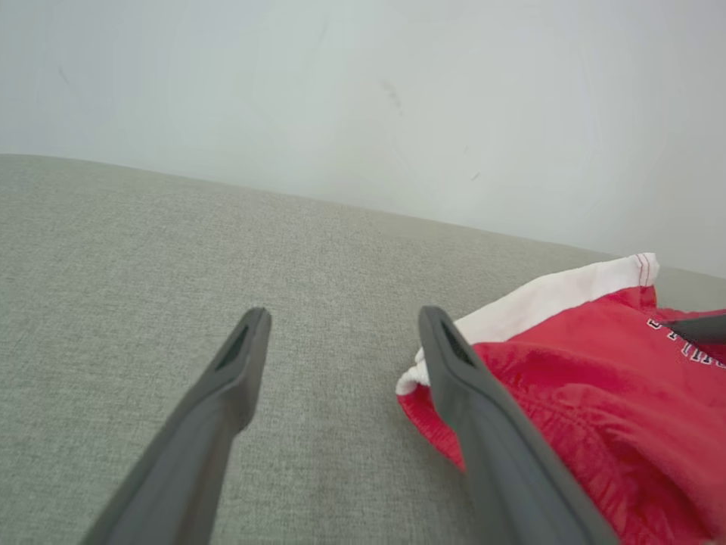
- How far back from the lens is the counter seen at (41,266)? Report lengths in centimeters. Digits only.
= 20.1
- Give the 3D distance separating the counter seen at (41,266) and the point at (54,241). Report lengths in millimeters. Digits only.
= 27
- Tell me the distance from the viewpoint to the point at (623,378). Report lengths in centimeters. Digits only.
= 18.1
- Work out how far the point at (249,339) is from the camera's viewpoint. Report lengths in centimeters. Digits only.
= 8.6
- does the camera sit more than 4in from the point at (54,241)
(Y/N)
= Y.
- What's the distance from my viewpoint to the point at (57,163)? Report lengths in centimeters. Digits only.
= 31.9
